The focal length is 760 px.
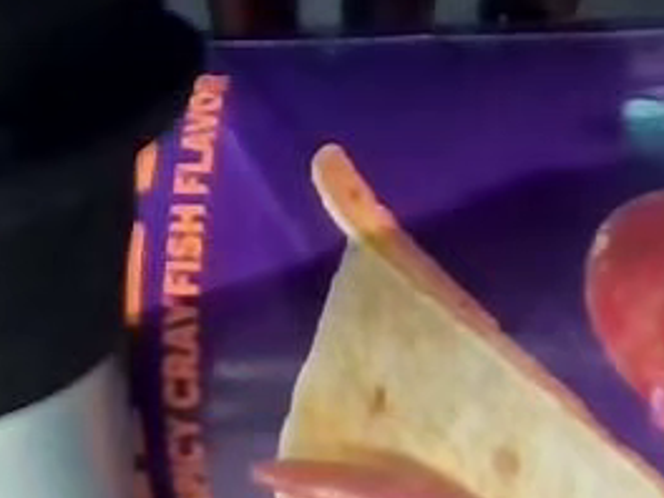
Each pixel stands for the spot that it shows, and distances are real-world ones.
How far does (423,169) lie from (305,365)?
0.023 metres

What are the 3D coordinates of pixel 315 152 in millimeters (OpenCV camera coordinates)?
(-2, -10, 78)

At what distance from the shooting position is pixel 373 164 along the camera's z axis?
0.078 meters

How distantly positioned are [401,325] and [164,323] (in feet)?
0.080

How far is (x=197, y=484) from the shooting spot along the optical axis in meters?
0.082

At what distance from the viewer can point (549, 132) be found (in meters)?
0.078

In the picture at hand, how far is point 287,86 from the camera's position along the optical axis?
8.1 centimetres

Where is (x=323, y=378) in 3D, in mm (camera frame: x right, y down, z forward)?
(-1, 13, 78)

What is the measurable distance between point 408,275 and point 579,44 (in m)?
0.032

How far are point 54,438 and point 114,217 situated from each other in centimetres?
2.0

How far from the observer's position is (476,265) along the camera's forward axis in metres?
0.077

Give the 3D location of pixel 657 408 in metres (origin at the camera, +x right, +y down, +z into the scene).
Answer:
(0.031, 0.015, 0.077)

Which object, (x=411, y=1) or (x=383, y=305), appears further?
(x=411, y=1)

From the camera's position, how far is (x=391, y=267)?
0.253 ft

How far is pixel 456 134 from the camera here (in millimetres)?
79

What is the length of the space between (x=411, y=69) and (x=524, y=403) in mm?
37

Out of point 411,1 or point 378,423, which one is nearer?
point 378,423

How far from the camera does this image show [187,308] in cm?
7.8

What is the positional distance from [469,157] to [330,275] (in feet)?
0.060

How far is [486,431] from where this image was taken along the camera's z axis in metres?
0.079
